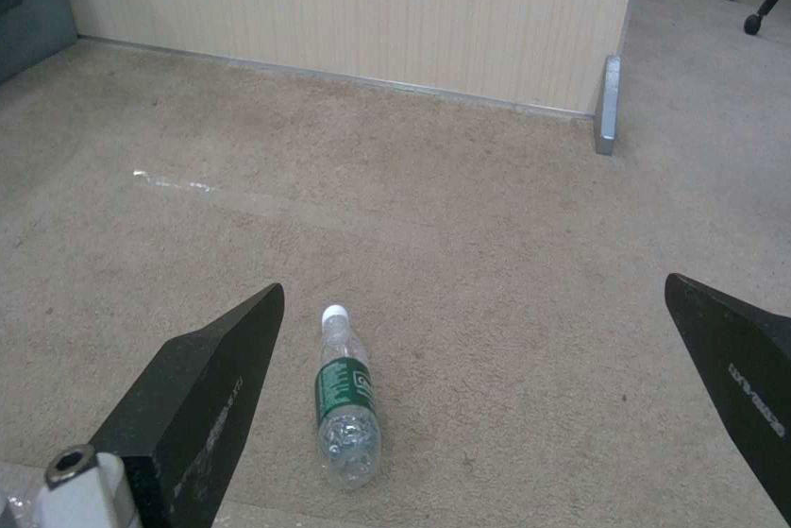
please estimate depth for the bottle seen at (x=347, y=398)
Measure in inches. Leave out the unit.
17.5
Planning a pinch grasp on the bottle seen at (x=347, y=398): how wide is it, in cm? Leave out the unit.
5.9
